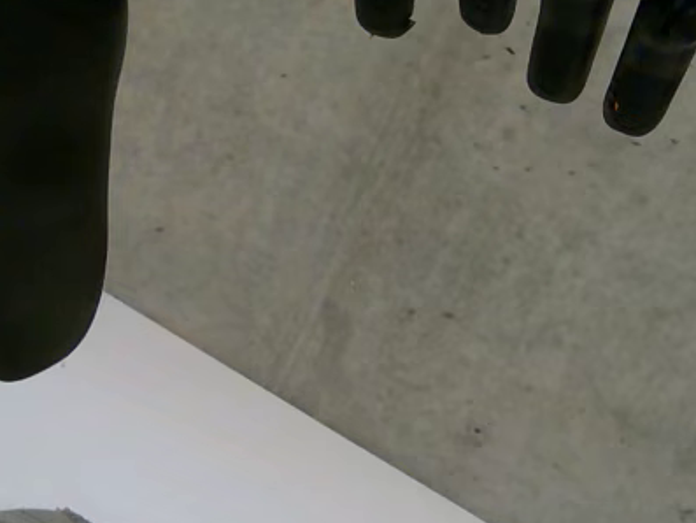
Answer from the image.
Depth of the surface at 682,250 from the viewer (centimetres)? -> Approx. 61.8 cm.
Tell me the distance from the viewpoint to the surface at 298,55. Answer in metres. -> Approx. 0.742 m.
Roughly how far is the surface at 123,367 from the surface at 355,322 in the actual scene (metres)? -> Approx. 0.237 m.
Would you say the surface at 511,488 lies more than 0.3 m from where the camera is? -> Yes.
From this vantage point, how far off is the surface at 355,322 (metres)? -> Approx. 0.729 m.
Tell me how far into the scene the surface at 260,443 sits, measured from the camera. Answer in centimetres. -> Approx. 64.8 cm.
